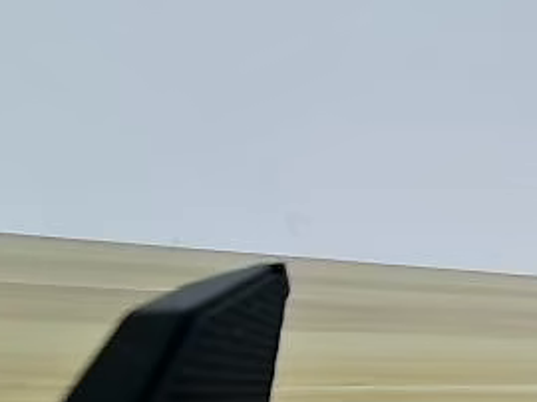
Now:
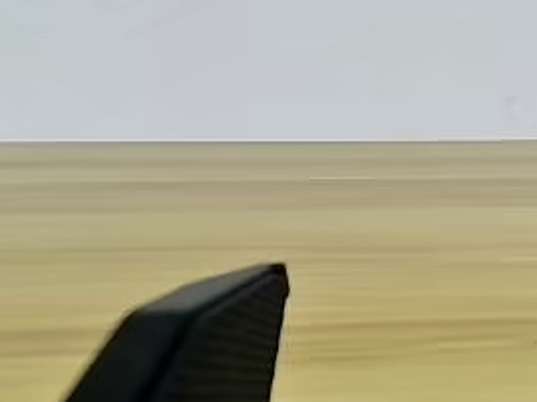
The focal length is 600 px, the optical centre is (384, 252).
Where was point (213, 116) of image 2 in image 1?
out of view
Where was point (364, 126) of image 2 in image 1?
[150, 240]
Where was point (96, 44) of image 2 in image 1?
out of view
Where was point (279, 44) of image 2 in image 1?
[67, 150]
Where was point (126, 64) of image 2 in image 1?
out of view
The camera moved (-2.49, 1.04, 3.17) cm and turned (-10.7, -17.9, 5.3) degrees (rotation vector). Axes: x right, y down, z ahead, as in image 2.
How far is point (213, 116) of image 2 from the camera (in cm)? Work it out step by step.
In image 1: out of view, so can't triangulate
Estimated depth ≈ 56.1 cm
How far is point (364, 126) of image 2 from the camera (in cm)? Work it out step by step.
In image 1: (150, 240)
Lens distortion: small
With the camera's turn undone = (150, 240) rotated by (10.7, 17.9, -5.3) degrees = (341, 143)
Disparity in x = 341 - 364 = -23 px
Pixels from centre = 341 - 384 = -43 px
Depth = (focal length · move right - pixels from centre · move ahead) / disparity = (600 · (-2.49) - (-43) · 3.17) / (-23) = (-1494 - (-136.31)) / (-23) = -1357.69 / (-23) = 59.0 cm
